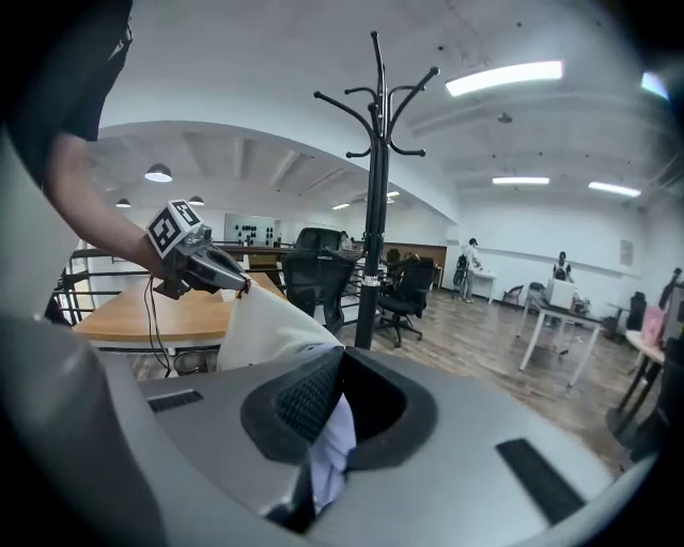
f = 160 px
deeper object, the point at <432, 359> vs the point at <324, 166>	point at <324, 166>
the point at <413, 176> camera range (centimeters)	258
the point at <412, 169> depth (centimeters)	255
